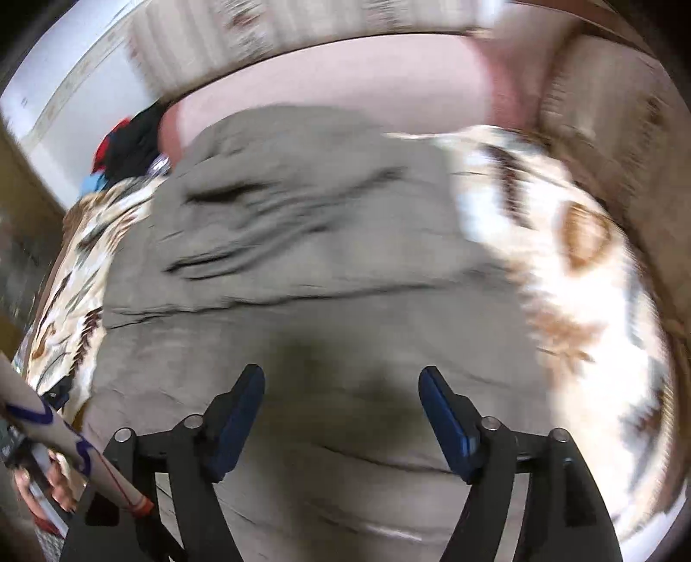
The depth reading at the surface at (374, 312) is 9 in.
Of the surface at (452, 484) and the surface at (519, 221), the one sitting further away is the surface at (519, 221).
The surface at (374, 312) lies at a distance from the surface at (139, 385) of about 10 in.
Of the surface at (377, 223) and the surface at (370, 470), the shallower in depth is the surface at (370, 470).
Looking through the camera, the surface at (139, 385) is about 8 in away.
